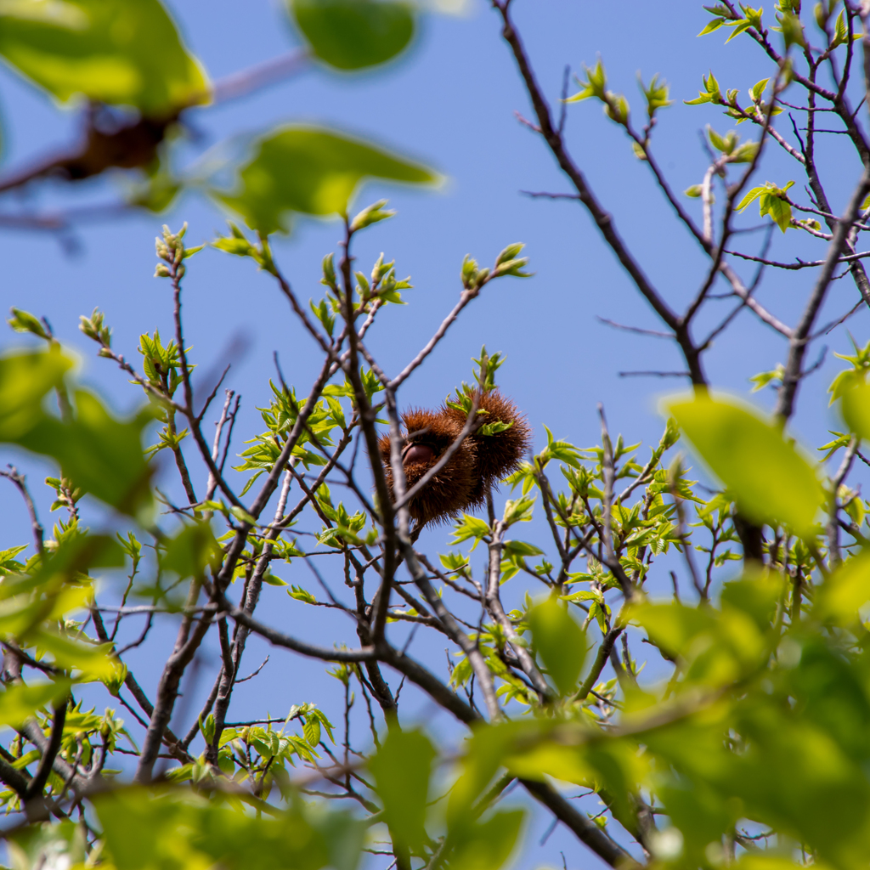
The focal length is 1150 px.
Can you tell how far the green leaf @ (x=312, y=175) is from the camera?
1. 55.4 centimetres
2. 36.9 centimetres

2

